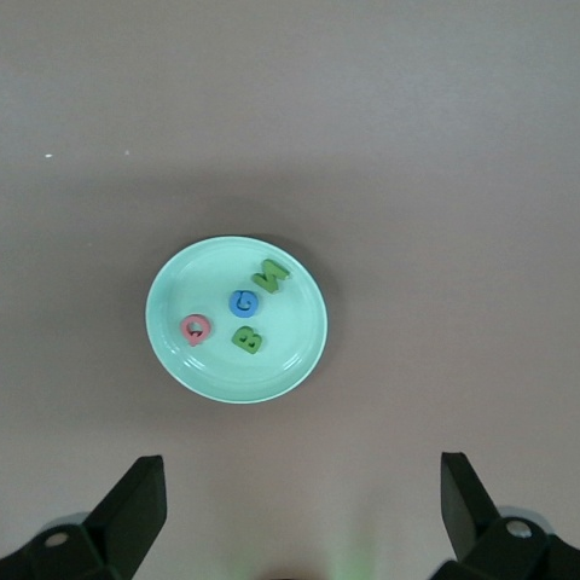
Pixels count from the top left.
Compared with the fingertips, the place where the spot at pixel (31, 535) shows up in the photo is lower.
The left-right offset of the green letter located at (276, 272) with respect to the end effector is 4.9 cm to the left.
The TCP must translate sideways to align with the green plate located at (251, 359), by 8.2 cm to the left.
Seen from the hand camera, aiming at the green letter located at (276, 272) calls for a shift up.
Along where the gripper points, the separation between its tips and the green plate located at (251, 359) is 38.4 cm.
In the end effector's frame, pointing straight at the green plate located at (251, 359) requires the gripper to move down.
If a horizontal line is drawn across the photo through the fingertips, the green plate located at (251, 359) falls above it.
